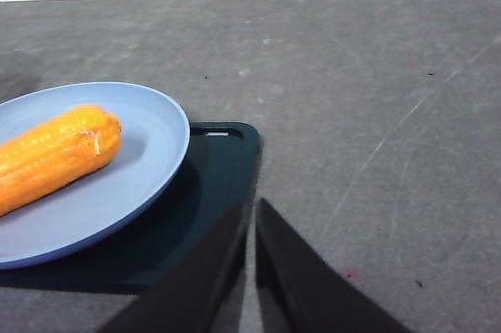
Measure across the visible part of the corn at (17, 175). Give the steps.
True size ≈ 4.4 cm
Endpoints: (2, 143), (30, 202)
Size in the image = √((30 − 2)² + (202 − 143)²) = 65 px
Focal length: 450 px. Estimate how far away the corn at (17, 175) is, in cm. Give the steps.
Depth = focal length × true size / size in the image = 450 × 4.4 / 65 = 30.5 cm
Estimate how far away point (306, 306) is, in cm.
7.2
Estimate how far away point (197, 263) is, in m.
0.085
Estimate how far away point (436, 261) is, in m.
0.259
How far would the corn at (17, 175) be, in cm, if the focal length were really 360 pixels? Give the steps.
Depth = focal length × true size / size in the image = 360 × 4.4 / 65 = 24.4 cm
